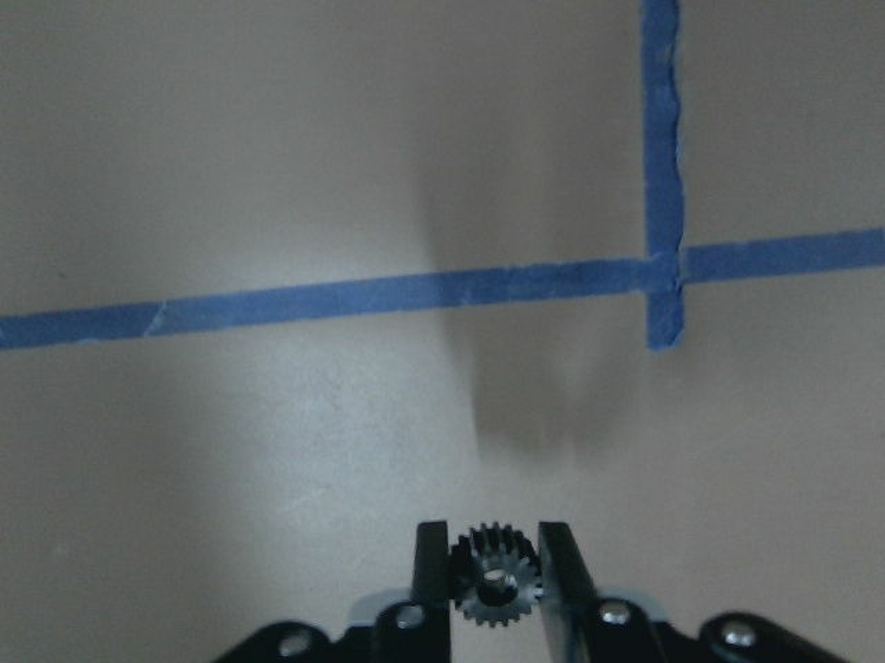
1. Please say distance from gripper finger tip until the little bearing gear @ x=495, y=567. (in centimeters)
around 2.2 centimeters
